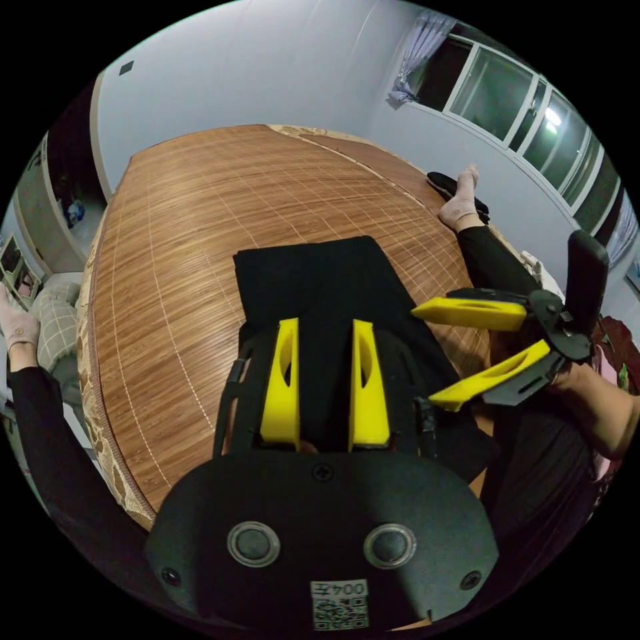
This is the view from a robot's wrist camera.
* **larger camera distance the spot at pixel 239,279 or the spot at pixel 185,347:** spot at pixel 239,279
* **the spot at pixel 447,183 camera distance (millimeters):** 670
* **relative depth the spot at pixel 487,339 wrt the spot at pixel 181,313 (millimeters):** 115
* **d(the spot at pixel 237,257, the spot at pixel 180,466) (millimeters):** 245
